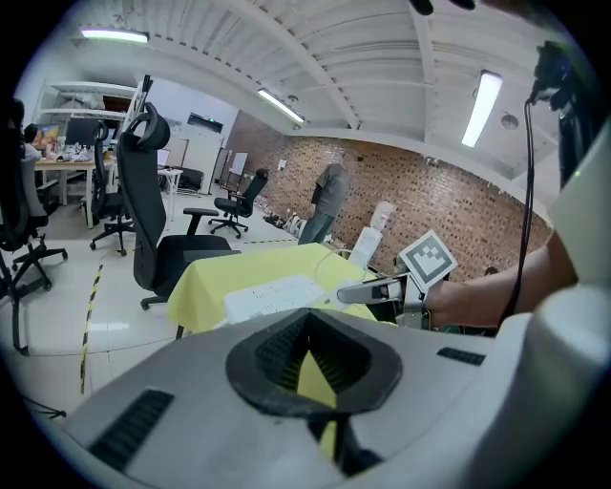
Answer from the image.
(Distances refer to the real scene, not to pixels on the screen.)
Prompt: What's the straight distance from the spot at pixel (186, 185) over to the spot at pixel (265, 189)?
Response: 2.27 m

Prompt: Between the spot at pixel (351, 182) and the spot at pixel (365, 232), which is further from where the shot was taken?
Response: the spot at pixel (351, 182)

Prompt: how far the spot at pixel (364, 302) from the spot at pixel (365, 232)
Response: 2.29 m

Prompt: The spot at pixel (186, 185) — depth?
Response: 2.88 m

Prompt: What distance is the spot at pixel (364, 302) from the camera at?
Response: 0.21 m

